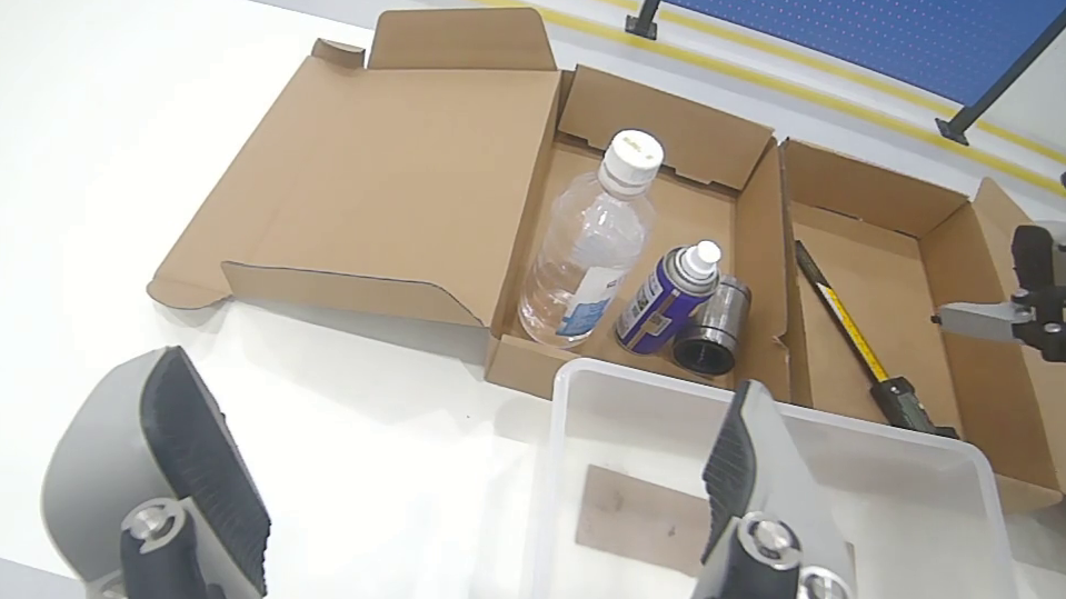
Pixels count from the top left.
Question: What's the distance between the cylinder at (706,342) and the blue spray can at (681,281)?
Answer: 7.1 cm

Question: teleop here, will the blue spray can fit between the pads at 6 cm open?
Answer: Yes

